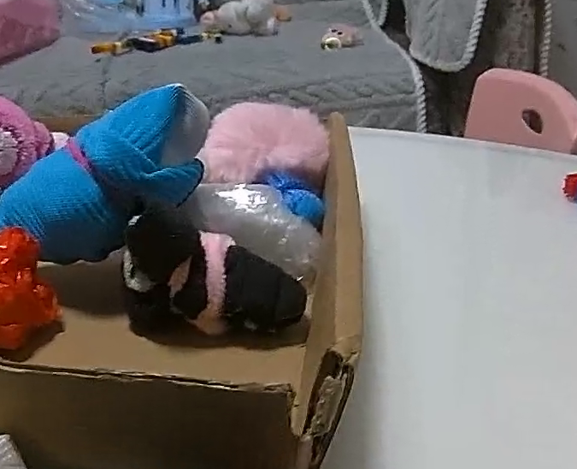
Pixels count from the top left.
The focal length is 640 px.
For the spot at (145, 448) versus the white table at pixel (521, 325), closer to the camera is the spot at (145, 448).
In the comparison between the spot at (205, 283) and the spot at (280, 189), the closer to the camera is the spot at (205, 283).
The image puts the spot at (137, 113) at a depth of 23 cm.
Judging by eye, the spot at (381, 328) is 25 cm from the camera.
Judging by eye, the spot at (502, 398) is 21 cm from the camera.
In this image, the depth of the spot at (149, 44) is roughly 123 cm.
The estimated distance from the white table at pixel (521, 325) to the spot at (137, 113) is 17 cm.
